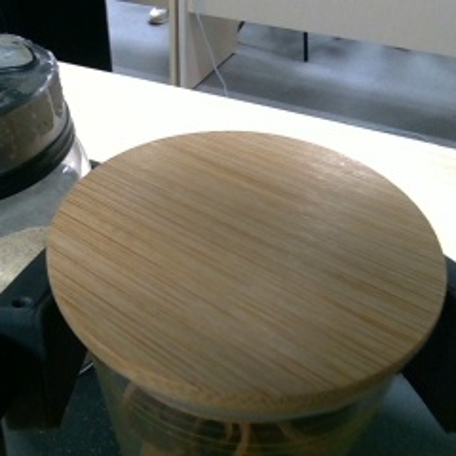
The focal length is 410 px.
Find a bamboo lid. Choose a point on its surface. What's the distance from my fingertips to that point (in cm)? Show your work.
Where the fingertips would meet: pixel (228, 260), depth: about 11.2 cm
Bamboo lid: pixel (247, 272), depth: about 5.9 cm
Ahead = object depth - fingertip depth = 5.9 - 11.2 = -5.3 cm
Right of the fingertips: about -0.1 cm
Down from the fingertips: about -0.2 cm
Straight-line distance = sqrt(ahead^2 + right^2 + down^2) = sqrt((-5.3)^2 + (-0.1)^2 + (-0.2)^2) = 5.3 cm
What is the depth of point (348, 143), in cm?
30.9
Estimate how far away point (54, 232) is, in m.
0.068
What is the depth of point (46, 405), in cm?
7.1
